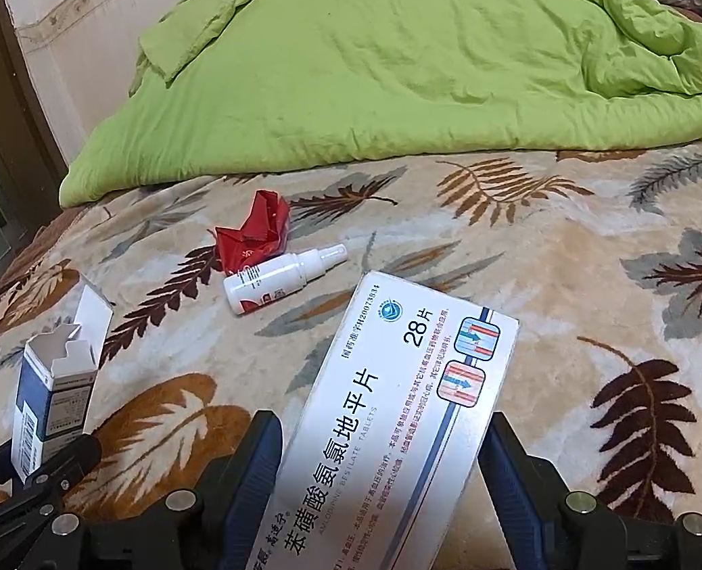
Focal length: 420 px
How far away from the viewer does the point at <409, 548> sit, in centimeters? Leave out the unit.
8.9
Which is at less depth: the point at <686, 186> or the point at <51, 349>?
point at <51, 349>
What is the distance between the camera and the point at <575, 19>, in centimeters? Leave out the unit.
45.1
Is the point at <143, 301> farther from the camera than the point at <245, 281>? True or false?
true
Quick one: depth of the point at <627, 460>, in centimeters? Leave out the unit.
14.6
